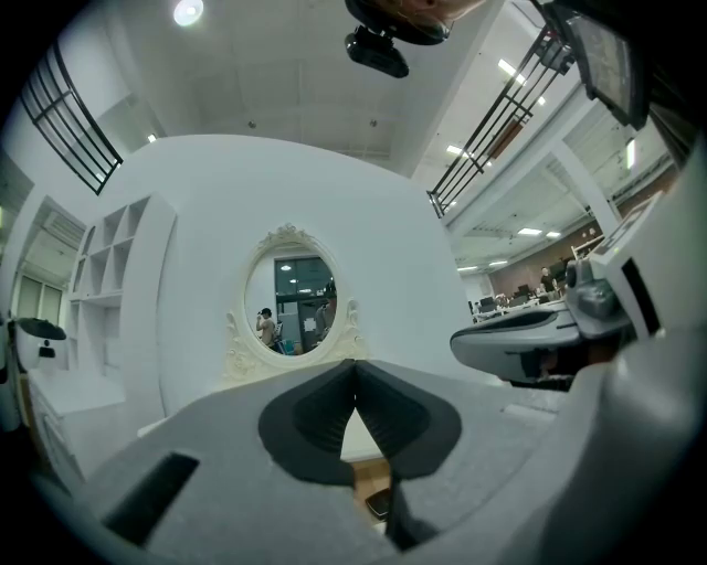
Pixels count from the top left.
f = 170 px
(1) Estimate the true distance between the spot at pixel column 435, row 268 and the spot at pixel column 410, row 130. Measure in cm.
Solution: 481.9
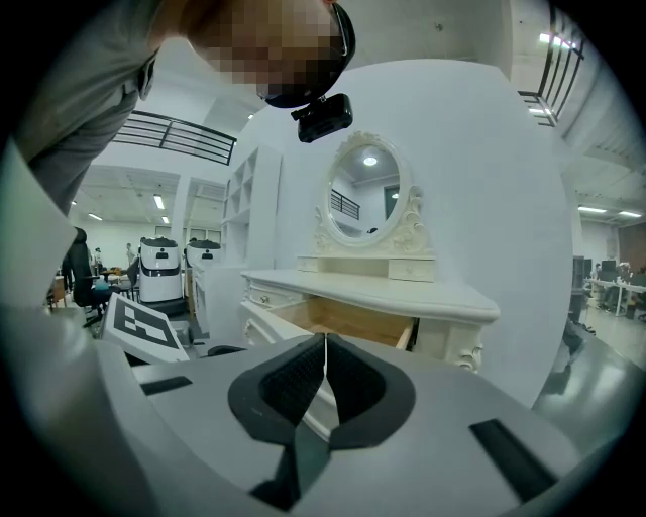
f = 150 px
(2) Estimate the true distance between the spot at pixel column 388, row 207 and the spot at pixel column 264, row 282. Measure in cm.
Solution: 68.3
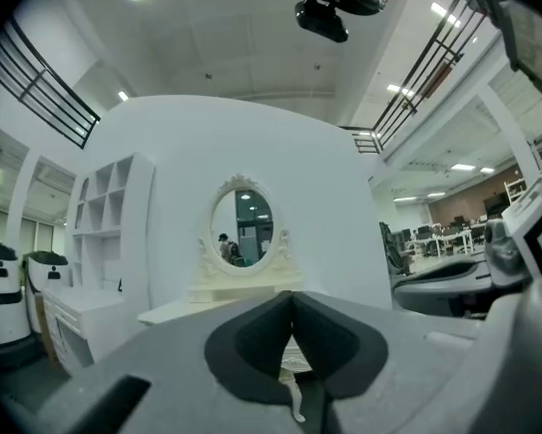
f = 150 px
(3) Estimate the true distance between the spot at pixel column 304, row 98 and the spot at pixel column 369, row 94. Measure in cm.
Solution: 210.1
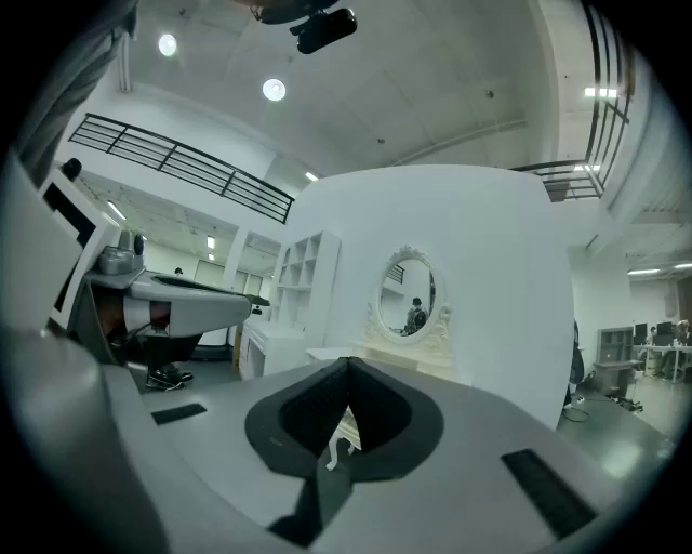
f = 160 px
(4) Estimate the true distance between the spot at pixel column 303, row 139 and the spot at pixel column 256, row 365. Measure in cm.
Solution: 548.4
